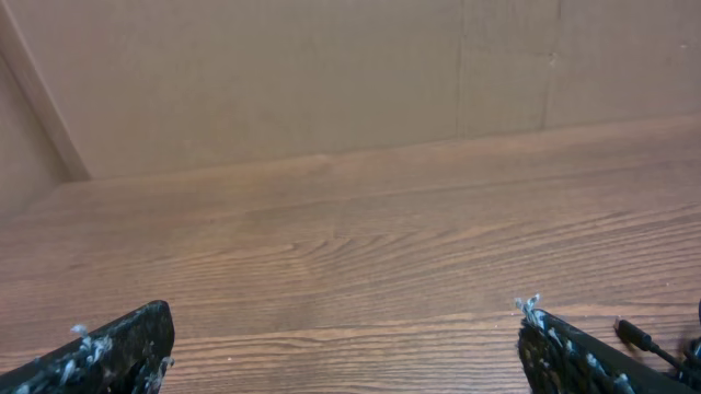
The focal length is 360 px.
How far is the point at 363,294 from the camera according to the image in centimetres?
32.7

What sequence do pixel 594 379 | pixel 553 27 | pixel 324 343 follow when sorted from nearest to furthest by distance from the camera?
pixel 594 379, pixel 324 343, pixel 553 27

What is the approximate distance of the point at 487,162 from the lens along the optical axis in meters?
0.518

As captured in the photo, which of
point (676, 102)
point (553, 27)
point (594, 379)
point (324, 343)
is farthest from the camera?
point (676, 102)

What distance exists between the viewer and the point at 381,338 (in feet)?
0.932

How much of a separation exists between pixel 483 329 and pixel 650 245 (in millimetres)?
197

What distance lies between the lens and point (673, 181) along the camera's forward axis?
0.423 m

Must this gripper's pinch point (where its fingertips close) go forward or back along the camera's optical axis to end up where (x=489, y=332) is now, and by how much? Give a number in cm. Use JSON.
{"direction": "forward", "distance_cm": 18.2}

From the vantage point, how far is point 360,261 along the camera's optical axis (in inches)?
14.48

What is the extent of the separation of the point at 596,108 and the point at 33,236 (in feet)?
2.892

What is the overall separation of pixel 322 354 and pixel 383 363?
4.9 cm

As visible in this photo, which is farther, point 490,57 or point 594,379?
point 490,57

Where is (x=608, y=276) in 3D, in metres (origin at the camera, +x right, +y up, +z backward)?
(0.226, -0.069, -0.310)

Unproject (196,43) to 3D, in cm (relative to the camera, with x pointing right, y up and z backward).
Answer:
(-23.6, 23.5, -53.8)

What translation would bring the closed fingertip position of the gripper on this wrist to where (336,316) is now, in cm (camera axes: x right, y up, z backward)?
(-1.2, -7.0, -21.3)

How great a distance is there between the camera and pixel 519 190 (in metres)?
0.445

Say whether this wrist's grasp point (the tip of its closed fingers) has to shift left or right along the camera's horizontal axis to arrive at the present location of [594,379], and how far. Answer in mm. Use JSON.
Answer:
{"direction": "right", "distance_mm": 48}

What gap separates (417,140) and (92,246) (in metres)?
0.502

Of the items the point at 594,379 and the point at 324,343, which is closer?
the point at 594,379

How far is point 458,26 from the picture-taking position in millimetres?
532

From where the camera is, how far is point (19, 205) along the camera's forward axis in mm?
572

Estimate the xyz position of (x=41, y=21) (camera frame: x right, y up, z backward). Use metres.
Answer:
(-0.460, 0.261, -0.523)

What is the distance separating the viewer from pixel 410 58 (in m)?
0.553

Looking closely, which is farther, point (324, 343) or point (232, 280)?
point (232, 280)

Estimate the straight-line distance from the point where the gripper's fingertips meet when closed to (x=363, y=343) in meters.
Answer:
0.205

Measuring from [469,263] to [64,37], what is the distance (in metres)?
0.656

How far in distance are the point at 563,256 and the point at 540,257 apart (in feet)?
0.070
